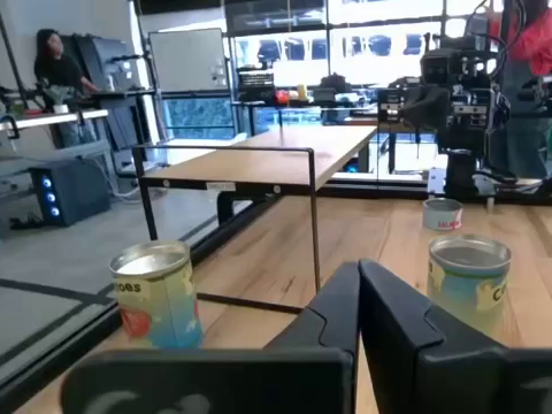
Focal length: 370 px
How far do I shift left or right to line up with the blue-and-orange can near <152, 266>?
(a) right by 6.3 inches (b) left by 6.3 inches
(b)
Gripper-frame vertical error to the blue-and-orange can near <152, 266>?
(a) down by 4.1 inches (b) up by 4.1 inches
(a)
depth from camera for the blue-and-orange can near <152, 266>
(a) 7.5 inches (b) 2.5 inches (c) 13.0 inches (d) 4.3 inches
(c)
